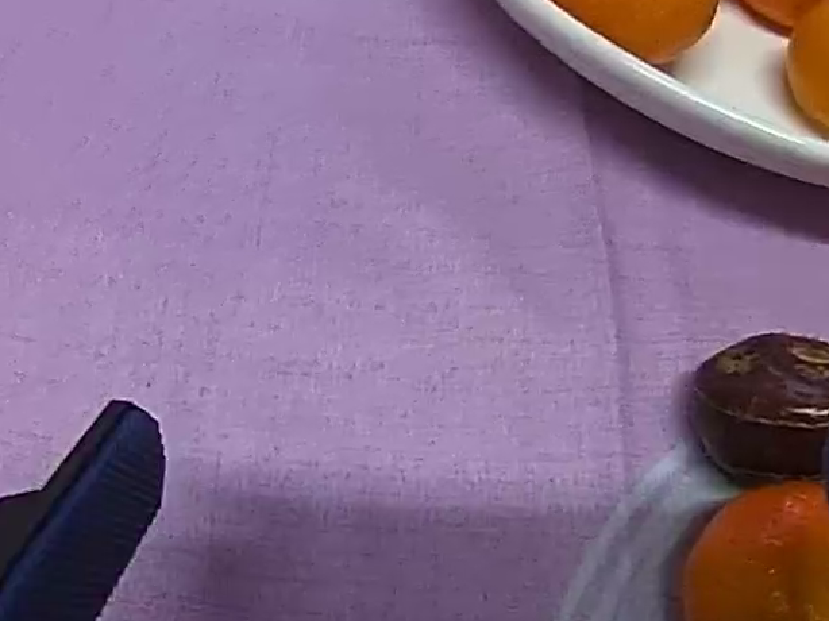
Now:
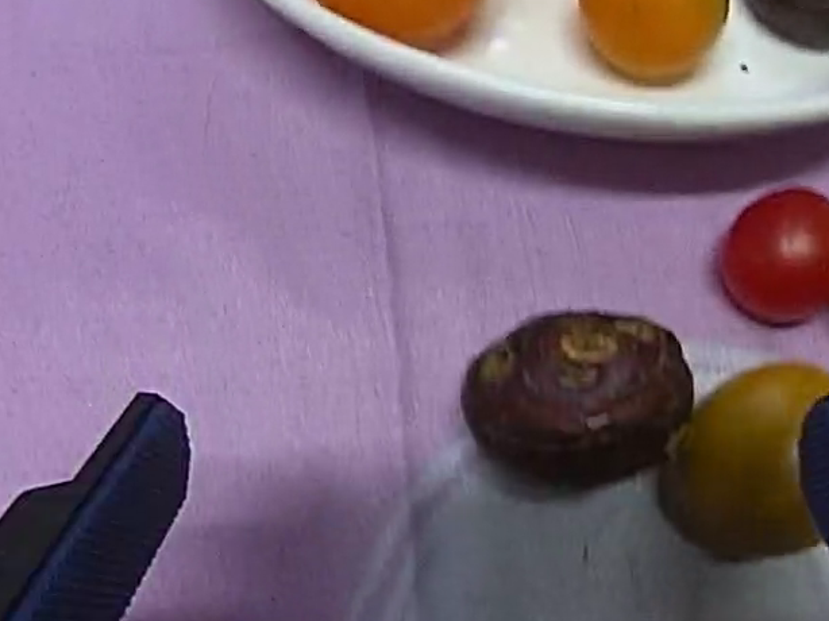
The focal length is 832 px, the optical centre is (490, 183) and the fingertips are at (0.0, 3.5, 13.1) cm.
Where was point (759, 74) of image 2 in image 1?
out of view
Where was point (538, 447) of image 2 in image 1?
[770, 441]
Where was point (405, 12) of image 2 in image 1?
[642, 34]
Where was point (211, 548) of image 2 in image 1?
[421, 542]
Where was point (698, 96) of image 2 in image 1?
out of view
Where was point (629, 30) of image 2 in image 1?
out of view
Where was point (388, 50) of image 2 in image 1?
[632, 68]
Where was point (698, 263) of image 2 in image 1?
out of view
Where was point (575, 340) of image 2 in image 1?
[802, 350]
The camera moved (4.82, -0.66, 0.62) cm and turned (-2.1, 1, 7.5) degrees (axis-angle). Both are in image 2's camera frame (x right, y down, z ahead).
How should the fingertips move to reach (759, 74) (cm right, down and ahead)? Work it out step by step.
In image 1: out of view, so can't triangulate
Depth by eye: about 21.5 cm
Right of the camera: about 7.3 cm
Down from the camera: about -2.9 cm
Offset = (right, down, depth) - fingertips = (7.3, -2.9, 21.5) - (0.0, 3.5, 13.1) = (7.3, -6.4, 8.4) cm
Between the fingers? no
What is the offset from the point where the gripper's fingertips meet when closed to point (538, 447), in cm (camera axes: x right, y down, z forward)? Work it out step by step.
In image 1: (770, 441)
Lens distortion: too large to triangulate
Depth by eye: about 14.0 cm
Right of the camera: about 0.8 cm
Down from the camera: about 4.6 cm
Offset = (right, down, depth) - fingertips = (0.8, 4.6, 14.0) - (0.0, 3.5, 13.1) = (0.8, 1.1, 0.9) cm
Between the fingers? maybe
